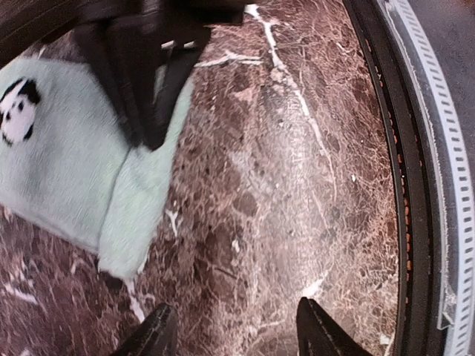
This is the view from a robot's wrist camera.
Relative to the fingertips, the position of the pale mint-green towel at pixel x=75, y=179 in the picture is higher.
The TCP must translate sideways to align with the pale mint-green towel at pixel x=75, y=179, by 113 mm left.
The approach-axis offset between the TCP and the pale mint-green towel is 80 mm.
